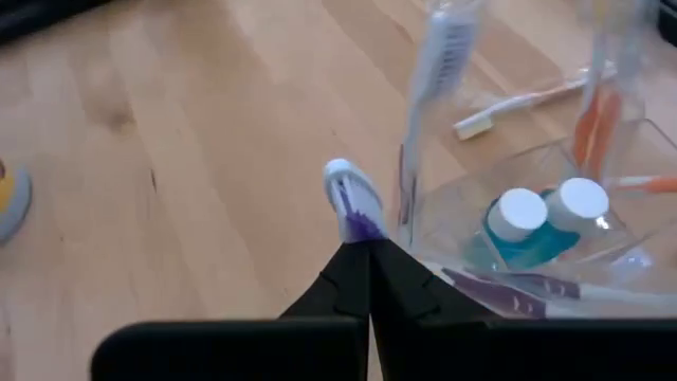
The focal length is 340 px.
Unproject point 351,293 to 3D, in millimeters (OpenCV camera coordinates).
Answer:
(3, 20, 66)

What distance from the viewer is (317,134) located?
1.032 feet

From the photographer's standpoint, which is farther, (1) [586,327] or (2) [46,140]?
(2) [46,140]

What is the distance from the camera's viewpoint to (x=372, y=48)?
0.354 metres

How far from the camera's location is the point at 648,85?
0.993 feet

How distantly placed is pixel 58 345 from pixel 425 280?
30.9 cm

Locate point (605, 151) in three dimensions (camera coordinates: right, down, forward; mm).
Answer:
(220, -29, 280)

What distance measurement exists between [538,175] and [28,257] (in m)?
0.432

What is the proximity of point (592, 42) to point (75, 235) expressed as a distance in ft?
1.655

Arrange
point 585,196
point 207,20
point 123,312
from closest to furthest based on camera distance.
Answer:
point 585,196 < point 123,312 < point 207,20

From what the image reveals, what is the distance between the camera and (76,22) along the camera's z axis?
1.373 ft

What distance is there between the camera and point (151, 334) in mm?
34

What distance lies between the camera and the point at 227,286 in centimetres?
26.3

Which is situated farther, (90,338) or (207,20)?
(207,20)

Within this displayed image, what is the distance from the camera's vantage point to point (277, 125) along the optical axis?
1.060ft

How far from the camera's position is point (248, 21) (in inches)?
15.35

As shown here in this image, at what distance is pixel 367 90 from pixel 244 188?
148 mm

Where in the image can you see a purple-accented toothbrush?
(354, 207)

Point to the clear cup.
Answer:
(465, 212)
